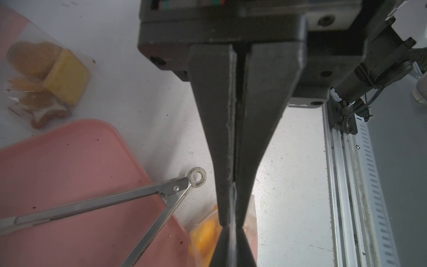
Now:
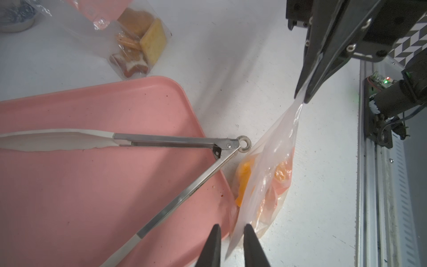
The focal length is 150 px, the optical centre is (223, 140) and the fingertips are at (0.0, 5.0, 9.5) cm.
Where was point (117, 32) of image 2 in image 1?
[10, 77]
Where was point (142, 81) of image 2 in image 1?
[60, 131]
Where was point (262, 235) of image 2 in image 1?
out of view
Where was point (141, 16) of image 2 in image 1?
[41, 50]
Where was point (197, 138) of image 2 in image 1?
[137, 188]
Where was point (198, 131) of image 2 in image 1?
[141, 175]
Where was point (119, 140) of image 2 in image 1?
[27, 223]
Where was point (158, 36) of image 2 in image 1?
[71, 70]
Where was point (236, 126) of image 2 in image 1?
[190, 153]
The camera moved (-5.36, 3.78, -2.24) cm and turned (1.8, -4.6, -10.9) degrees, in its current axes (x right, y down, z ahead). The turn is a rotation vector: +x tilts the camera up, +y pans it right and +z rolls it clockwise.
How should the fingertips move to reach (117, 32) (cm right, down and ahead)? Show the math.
Match in image 1: (10, 77)
Lens distortion: small
Corrected for the turn = (10, 77) rotated by (-1.8, 4.6, 10.9) degrees = (58, 55)
Shift in x = 58 - 117 = -59 px
Pixels from centre = 58 - 223 = -165 px
Depth = (focal length × move right - pixels from centre × move ahead) / shift = (150 × (-5.36) - (-165) × (-2.24)) / (-59) = (-804 - 369.6) / (-59) = -1173.6 / (-59) = 19.9 cm
Right of the camera ≈ -14.1 cm
Down from the camera ≈ -13.5 cm
Offset = (right, down, depth) - fingertips = (-14.1, -13.5, 19.9) - (0.0, 5.0, 9.5) = (-14.1, -18.5, 10.4) cm
Would the fingertips close on that exact spot? no
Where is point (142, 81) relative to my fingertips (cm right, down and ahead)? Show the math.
Match in image 1: (60, 131)
Lens distortion: small
Corrected for the turn = (60, 131) rotated by (-1.8, 4.6, 10.9) degrees = (88, 109)
Shift in x = 88 - 142 = -54 px
Pixels from centre = 88 - 223 = -135 px
Depth = (focal length × move right - pixels from centre × move ahead) / shift = (150 × (-5.36) - (-135) × (-2.24)) / (-54) = (-804 - 302.4) / (-54) = -1106.4 / (-54) = 20.5 cm
Right of the camera ≈ -11.1 cm
Down from the camera ≈ -7.6 cm
Offset = (right, down, depth) - fingertips = (-11.1, -7.6, 20.5) - (0.0, 5.0, 9.5) = (-11.1, -12.6, 11.0) cm
Would the fingertips close on that exact spot? no
